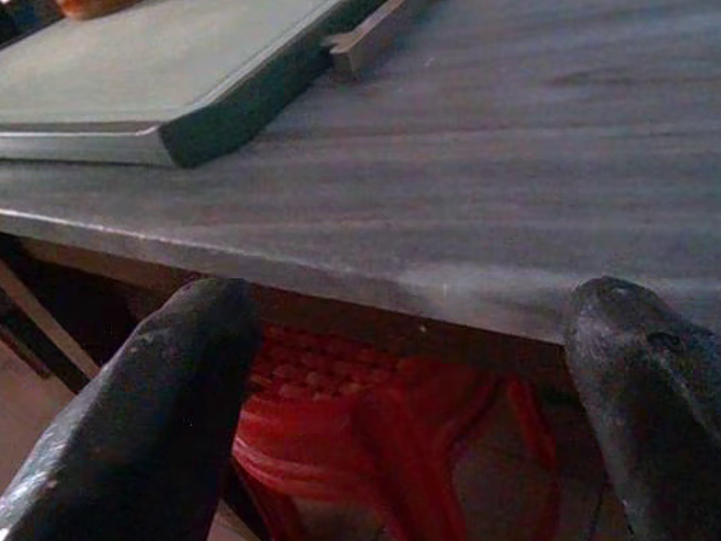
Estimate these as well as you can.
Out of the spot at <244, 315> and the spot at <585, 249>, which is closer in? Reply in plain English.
That's the spot at <244, 315>.
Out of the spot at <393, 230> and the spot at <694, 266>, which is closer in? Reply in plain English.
That's the spot at <694, 266>.
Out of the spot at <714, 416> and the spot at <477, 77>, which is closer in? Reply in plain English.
That's the spot at <714, 416>.
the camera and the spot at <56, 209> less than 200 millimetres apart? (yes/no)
No
